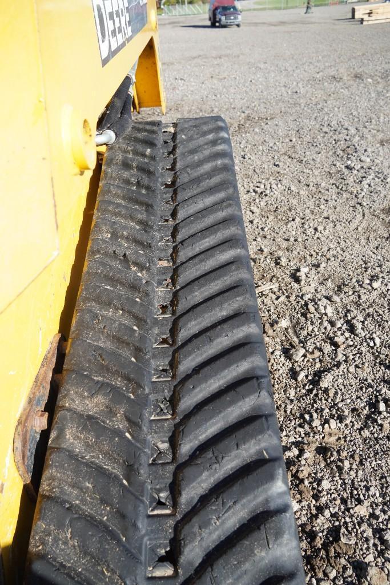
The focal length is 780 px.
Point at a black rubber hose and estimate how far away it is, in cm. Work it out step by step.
Pixel: (119, 110)
Edge pixels: (112, 130), (129, 76)
Apparent size = √((129 − 112)² + (130 − 76)²) = 57 px
Real size ≈ 18.0 cm
Distance = focal length × real size ÷ apparent size = 780 × 18.0 ÷ 57 = 246.3 cm
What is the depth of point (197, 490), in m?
1.868
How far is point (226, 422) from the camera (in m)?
1.961
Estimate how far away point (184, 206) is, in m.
2.436
